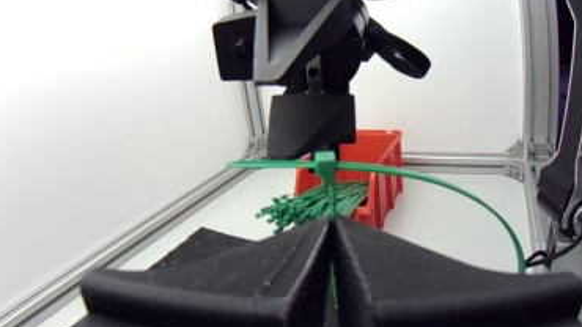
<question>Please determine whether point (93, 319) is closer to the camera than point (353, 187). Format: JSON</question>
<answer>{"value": true}</answer>
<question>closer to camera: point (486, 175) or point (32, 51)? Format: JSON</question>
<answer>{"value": "point (32, 51)"}</answer>
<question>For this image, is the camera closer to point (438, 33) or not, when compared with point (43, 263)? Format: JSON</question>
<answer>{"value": false}</answer>
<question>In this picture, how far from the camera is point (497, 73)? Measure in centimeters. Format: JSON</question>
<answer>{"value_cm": 65.5}</answer>
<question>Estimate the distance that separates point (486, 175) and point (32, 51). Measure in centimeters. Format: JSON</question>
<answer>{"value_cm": 93.8}</answer>
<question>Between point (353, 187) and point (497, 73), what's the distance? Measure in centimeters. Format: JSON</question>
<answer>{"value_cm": 40.2}</answer>
